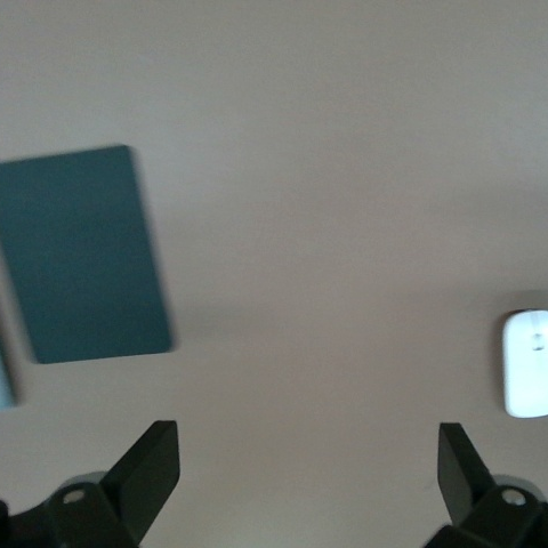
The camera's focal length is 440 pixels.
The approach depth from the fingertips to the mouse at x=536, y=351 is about 24 centimetres.
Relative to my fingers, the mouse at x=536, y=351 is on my right.
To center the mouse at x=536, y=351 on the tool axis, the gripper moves 20 centimetres to the right and 3 centimetres down.
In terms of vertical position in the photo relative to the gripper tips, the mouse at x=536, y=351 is further up.
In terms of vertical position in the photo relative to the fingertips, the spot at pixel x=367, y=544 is further down.
